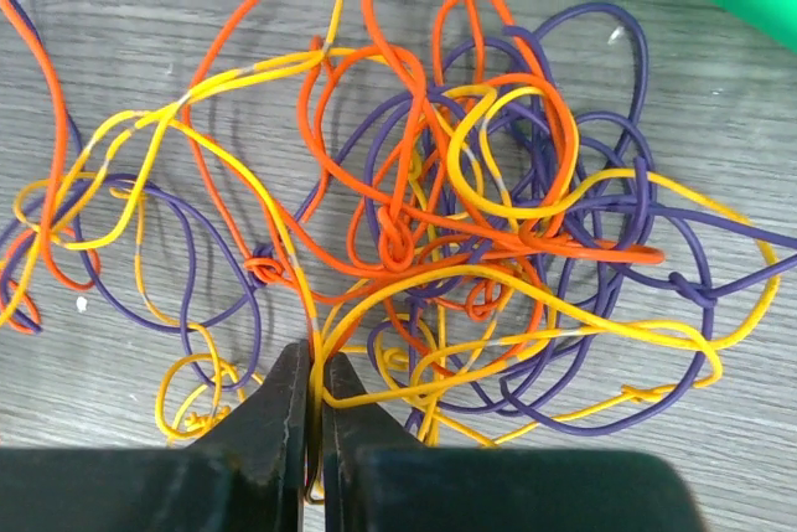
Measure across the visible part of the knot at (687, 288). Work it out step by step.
Physical size ≈ 1.3 cm
Edges: (668, 277), (715, 304)
Size in pixels = √((715 - 668)² + (304 - 277)²) = 54 px
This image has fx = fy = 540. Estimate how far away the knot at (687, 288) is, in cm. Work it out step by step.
Distance from the camera = focal length × physical size / size in pixels = 540 × 1.3 / 54 = 13.0 cm
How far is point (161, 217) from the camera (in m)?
0.165
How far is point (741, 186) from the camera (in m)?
0.128
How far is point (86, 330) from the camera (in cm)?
18.6
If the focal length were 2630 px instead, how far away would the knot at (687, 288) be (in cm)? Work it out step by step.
Distance from the camera = focal length × physical size / size in pixels = 2630 × 1.3 / 54 = 63.3 cm
